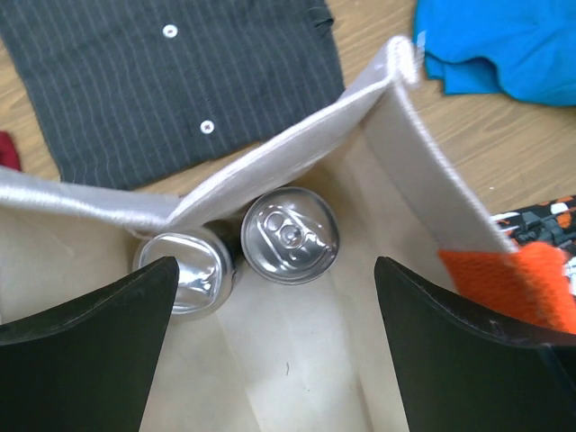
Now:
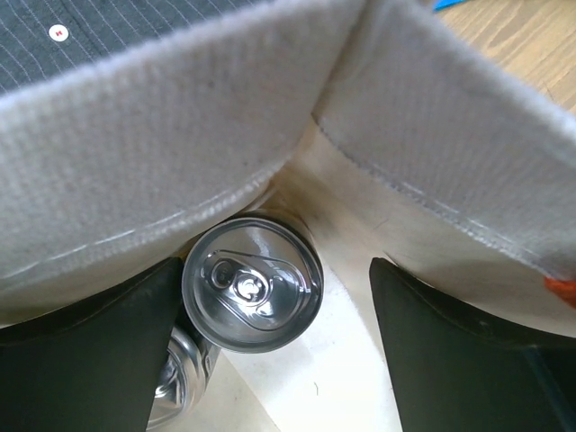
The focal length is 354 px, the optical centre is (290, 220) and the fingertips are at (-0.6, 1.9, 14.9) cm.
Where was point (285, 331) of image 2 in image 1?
[305, 273]
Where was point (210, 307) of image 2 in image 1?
[256, 241]
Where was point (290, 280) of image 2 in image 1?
[319, 238]
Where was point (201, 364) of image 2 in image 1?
[231, 277]
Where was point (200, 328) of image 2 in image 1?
[245, 252]
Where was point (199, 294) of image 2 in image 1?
[252, 230]
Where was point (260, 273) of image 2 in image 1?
[300, 228]
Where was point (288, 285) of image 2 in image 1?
[317, 241]
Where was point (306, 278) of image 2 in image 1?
[329, 240]
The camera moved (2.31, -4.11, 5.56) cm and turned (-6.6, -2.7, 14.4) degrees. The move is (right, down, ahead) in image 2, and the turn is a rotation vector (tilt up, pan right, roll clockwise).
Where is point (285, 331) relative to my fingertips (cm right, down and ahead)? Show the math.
Match in image 1: (305, 273)
Lens distortion: small
Corrected for the turn = (305, 273) rotated by (6.6, 2.7, -14.4) degrees = (329, 225)
Parallax in y = 225 - 331 = -106 px
Pixels from centre = 225 - 220 = 5 px
Depth = (focal length * move down - pixels from centre * move ahead) / parallax = (354 * (-4.11) - 5 * 5.56) / (-106) = (-1454.94 - 27.8) / (-106) = -1482.74 / (-106) = 14.0 cm
Right of the camera = (x - centre x) * depth / focal length = (285 - 290) * 14.0 / 354 = -0.2 cm
Down from the camera = (y - centre y) * depth / focal length = (331 - 220) * 14.0 / 354 = 4.4 cm
From the fingertips = (right, down, depth) - fingertips = (-0.2, 4.4, 14.0) - (-0.6, 1.9, 14.9) = (0.4, 2.5, -0.9) cm
Is that point where the fingertips would close? maybe
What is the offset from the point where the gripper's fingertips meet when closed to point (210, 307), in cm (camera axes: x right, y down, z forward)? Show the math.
Match in image 1: (256, 241)
Lens distortion: small
Corrected for the turn = (256, 241) rotated by (6.6, 2.7, -14.4) degrees = (274, 206)
Parallax in y = 206 - 307 = -101 px
Pixels from centre = 206 - 220 = -14 px
Depth = (focal length * move down - pixels from centre * move ahead) / parallax = (354 * (-4.11) - (-14) * 5.56) / (-101) = (-1454.94 - (-77.84)) / (-101) = -1377.1 / (-101) = 13.6 cm
Right of the camera = (x - centre x) * depth / focal length = (210 - 290) * 13.6 / 354 = -3.1 cm
Down from the camera = (y - centre y) * depth / focal length = (307 - 220) * 13.6 / 354 = 3.3 cm
From the fingertips = (right, down, depth) - fingertips = (-3.1, 3.3, 13.6) - (-0.6, 1.9, 14.9) = (-2.5, 1.4, -1.3) cm
Is that point where the fingertips would close? maybe
